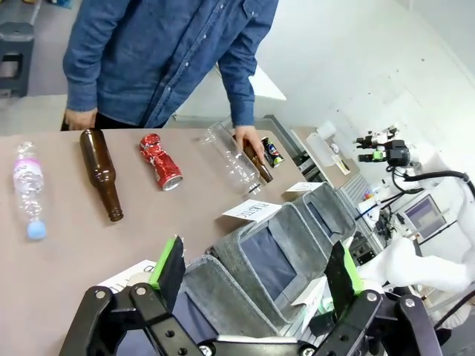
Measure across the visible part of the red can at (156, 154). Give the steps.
True size ≈ 13.7 cm
Edges: (146, 135), (174, 187)
Size in the image = sqrt((174 - 146)^2 + (187 - 135)^2) = 59 px
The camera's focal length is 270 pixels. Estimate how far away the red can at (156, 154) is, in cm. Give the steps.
Depth = focal length * true size / size in the image = 270 * 13.7 / 59 = 62.7 cm
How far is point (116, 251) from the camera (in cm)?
43.3
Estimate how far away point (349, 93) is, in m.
3.25
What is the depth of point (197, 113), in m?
2.52
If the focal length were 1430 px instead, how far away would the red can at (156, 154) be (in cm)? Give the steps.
Depth = focal length * true size / size in the image = 1430 * 13.7 / 59 = 332.1 cm
